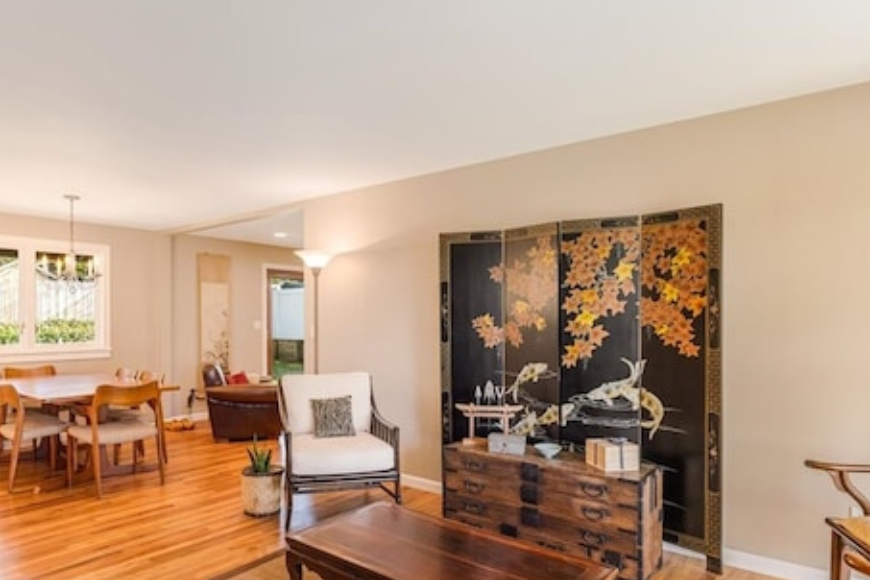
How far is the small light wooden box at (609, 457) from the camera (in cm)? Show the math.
Edge pixels: (584, 455), (640, 455)
Real span ~ 29.7 cm
Span in the image = 640 - 584 = 56 px
Focal length ~ 550 px
Distance = focal length * real span / span in the image = 550 * 29.7 / 56 = 291.7 cm
